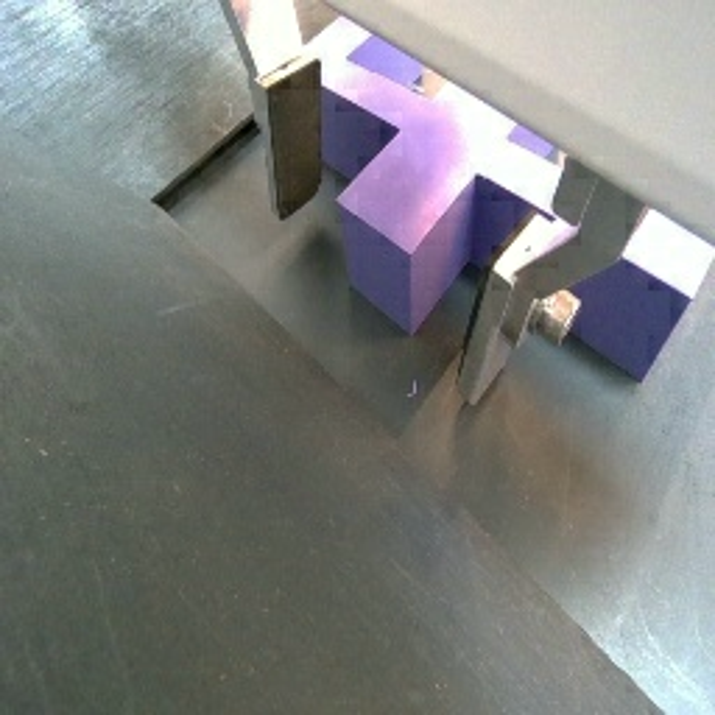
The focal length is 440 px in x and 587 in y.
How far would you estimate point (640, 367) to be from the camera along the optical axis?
12.8 cm

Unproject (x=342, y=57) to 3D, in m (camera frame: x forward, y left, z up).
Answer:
(0.176, 0.003, 0.092)

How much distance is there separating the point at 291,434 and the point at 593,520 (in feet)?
0.270

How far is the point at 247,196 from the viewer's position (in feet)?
0.627

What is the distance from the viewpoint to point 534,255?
10.3 cm

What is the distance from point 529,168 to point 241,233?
0.363ft

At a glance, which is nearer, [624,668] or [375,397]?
[624,668]

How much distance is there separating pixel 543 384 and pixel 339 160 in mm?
108

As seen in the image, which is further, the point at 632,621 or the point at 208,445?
the point at 632,621

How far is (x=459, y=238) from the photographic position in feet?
0.478

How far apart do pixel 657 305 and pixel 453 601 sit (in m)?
0.084

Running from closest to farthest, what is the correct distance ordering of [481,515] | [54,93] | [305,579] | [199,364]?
1. [305,579]
2. [199,364]
3. [481,515]
4. [54,93]

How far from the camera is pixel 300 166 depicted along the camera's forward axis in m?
0.162

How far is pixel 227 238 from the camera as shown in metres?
0.181

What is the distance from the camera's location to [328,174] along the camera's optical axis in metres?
0.191

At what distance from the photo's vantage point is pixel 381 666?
6.1cm

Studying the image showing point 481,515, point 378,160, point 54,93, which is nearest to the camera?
point 481,515

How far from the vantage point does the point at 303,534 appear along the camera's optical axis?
7.4 cm

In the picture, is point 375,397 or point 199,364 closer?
point 199,364

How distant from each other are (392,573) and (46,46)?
0.199 metres

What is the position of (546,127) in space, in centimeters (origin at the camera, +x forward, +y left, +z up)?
(6.6, -3.0, 2.7)

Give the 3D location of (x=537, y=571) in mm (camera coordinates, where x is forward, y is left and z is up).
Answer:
(112, -49, -41)

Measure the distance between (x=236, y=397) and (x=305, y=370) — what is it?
3.5cm
